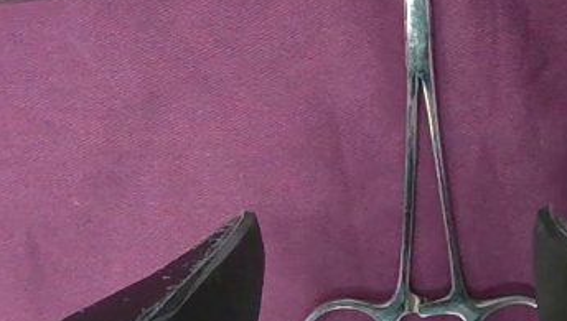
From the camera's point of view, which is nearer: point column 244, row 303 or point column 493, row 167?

point column 244, row 303

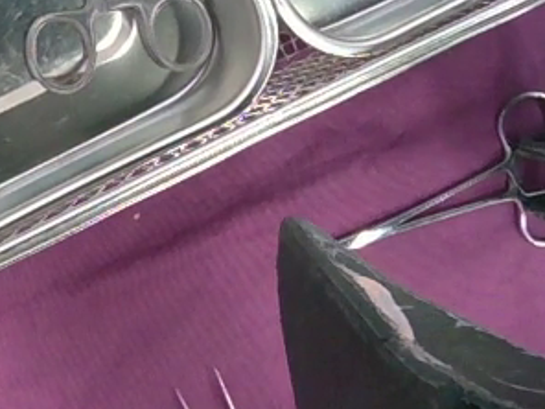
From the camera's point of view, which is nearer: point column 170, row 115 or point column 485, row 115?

point column 170, row 115

